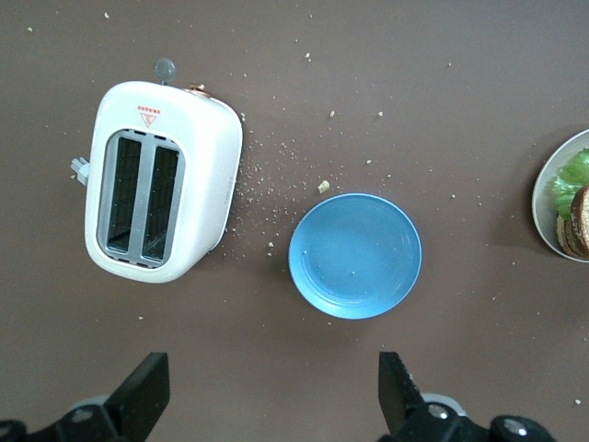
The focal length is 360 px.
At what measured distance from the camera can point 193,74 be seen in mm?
507

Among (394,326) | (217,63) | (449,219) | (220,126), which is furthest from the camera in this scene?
(394,326)

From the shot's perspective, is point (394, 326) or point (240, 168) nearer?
point (240, 168)

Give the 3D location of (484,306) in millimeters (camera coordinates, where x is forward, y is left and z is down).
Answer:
(565, -298, 129)

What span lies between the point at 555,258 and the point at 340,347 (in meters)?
0.363

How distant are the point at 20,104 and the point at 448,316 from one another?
28.98 inches

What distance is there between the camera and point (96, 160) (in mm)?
380

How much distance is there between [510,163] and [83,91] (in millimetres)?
632

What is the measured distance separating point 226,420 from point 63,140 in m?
0.545

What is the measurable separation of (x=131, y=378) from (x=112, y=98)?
32.8 centimetres

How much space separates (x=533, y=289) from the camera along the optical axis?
554 millimetres

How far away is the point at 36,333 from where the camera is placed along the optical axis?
62.0 cm

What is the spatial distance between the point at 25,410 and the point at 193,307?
0.400 metres

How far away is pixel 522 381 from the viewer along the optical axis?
592 mm

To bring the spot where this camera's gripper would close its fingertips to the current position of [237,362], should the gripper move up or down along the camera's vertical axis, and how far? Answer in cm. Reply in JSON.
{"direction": "down", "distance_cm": 17.5}

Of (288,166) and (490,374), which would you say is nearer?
(288,166)

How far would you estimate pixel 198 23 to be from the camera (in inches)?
19.31

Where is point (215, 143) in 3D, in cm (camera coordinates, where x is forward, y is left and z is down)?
(39.3, 9.0, -9.0)

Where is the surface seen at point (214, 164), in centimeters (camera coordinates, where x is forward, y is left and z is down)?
(40.1, 9.3, -6.8)

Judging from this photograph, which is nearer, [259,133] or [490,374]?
[259,133]

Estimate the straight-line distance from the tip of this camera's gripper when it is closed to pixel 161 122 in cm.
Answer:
29.2

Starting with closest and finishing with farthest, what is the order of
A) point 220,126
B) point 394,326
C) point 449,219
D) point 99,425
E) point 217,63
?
point 99,425 → point 220,126 → point 217,63 → point 449,219 → point 394,326

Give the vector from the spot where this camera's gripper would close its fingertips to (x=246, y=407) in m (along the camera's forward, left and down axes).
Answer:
(0.471, 0.082, 0.265)

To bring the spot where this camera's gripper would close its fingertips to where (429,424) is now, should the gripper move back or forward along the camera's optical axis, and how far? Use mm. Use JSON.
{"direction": "back", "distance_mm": 66}

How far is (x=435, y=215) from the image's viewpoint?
536 millimetres

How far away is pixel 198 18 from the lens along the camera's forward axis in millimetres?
489

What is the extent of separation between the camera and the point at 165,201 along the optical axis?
41.1cm
